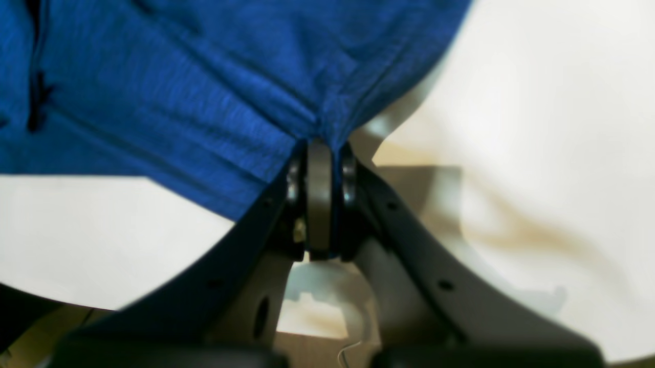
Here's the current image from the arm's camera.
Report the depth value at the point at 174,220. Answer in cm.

The point at 174,220 sits 17.7 cm from the camera.

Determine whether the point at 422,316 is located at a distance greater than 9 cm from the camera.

No

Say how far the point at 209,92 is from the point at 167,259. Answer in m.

The point at 167,259 lies at a distance from the point at 209,92 of about 0.118 m.

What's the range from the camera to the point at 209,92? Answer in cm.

The point at 209,92 is at a depth of 14.4 cm.

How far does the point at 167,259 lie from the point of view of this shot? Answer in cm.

In this image, the depth of the point at 167,259 is roughly 18.9 cm.

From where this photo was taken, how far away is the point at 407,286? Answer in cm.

The depth of the point at 407,286 is 6.1 cm.

